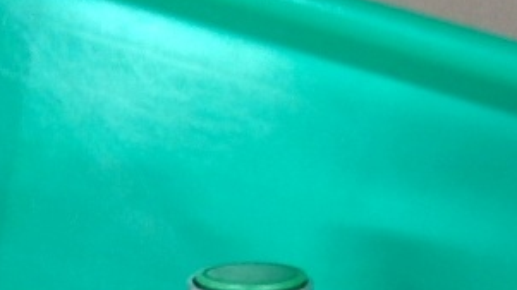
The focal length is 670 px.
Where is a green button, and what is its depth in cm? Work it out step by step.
Position in the image: (246, 277)
Edges: (194, 279), (306, 279)
Span in the image = 306 − 194 = 112 px
Actual span ≈ 2.3 cm
Distance from the camera = focal length × actual span / span in the image = 670 × 2.3 / 112 = 13.8 cm
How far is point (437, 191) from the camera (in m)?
0.23
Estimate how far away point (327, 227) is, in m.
0.23
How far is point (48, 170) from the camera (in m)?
0.24
